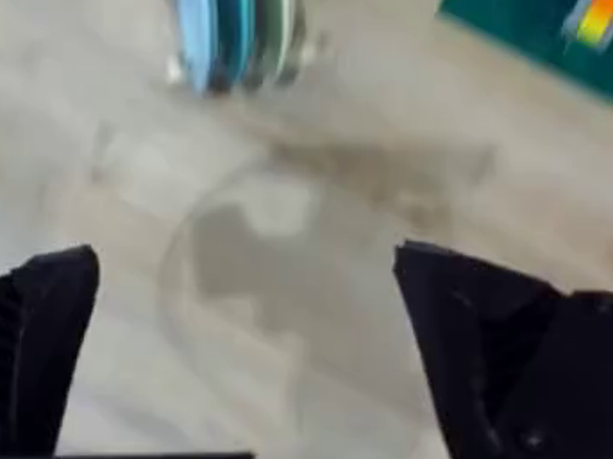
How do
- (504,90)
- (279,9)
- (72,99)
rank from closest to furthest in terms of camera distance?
(279,9) < (72,99) < (504,90)

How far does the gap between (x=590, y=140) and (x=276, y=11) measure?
27.1 cm

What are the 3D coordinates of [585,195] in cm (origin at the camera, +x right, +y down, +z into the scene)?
(21.6, -2.7, 53.4)

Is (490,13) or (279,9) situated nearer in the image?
(279,9)

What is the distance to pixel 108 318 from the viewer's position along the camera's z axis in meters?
0.50

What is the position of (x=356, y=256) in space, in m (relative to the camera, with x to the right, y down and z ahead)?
(0.038, 0.021, 0.518)

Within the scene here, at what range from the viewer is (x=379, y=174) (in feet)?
1.69

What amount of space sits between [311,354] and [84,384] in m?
0.18

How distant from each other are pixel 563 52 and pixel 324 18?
0.19m

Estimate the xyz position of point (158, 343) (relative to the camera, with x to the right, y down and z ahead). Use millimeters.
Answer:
(-117, 90, 507)

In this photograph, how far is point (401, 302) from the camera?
1.721 ft

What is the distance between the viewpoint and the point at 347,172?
0.51 metres

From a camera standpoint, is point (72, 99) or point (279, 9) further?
point (72, 99)

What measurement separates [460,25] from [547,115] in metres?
0.10

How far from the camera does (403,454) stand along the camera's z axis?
0.54m

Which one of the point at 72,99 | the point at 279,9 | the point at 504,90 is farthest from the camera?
the point at 504,90

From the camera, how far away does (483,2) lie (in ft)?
1.69

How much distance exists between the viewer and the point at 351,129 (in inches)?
20.11

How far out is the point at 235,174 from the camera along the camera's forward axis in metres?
0.50

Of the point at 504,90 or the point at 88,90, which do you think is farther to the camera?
the point at 504,90

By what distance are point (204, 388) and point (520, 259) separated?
10.55 inches

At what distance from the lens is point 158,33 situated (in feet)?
1.61

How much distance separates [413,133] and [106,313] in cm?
27.8
